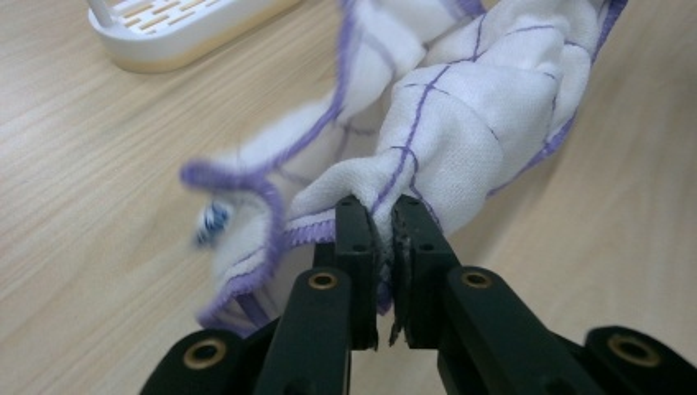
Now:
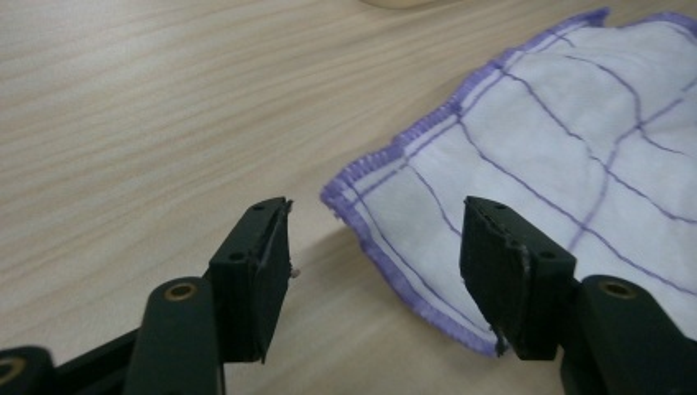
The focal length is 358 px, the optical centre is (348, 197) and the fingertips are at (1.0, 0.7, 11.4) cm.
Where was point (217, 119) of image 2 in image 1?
out of view
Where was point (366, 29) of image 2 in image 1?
[146, 99]
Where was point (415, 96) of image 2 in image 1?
[197, 146]
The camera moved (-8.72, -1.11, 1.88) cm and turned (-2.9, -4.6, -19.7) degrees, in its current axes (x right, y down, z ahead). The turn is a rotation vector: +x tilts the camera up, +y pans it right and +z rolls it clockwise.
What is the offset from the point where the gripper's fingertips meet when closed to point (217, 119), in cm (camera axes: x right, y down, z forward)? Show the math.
Same point in image 1: out of view, so can't triangulate
Depth by eye ≈ 16.0 cm
Right of the camera = (x - centre x) · depth / focal length = (217 - 348) · 16.0 / 358 = -5.9 cm
Down from the camera = (y - centre y) · depth / focal length = (119 - 197) · 16.0 / 358 = -3.5 cm
From the fingertips = (right, down, depth) - fingertips = (-5.9, -3.5, 16.0) - (1.0, 0.7, 11.4) = (-6.9, -4.2, 4.6) cm
Between the fingers? no
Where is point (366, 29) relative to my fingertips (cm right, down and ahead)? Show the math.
Same point in image 1: (146, 99)
Lens distortion: small
Without the rotation = (146, 99) rotated by (2.9, 4.6, 19.7) degrees = (225, 27)
Parallax in x = 225 - 366 = -141 px
Pixels from centre = 225 - 348 = -123 px
Depth = (focal length · move right - pixels from centre · move ahead) / parallax = (358 · (-8.72) - (-123) · 1.88) / (-141) = (-3121.76 - (-231.24)) / (-141) = -2890.52 / (-141) = 20.5 cm
Right of the camera = (x - centre x) · depth / focal length = (366 - 348) · 20.5 / 358 = 1.0 cm
Down from the camera = (y - centre y) · depth / focal length = (29 - 197) · 20.5 / 358 = -9.6 cm
From the fingertips = (right, down, depth) - fingertips = (1.0, -9.6, 20.5) - (1.0, 0.7, 11.4) = (0.0, -10.3, 9.1) cm
Between the fingers? no
